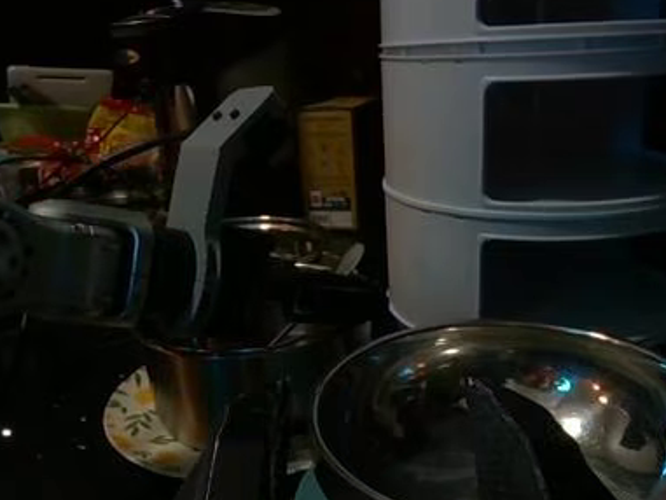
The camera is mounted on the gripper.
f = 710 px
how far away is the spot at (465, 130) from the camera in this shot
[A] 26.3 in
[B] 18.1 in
B
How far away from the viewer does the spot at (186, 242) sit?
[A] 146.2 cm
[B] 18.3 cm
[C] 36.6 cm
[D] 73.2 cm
C
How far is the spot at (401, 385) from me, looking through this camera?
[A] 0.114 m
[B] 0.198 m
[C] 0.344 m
C
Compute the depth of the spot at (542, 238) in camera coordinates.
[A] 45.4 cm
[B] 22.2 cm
A
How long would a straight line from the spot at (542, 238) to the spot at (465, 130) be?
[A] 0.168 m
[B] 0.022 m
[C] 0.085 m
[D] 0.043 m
C
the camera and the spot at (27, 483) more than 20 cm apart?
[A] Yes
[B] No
A
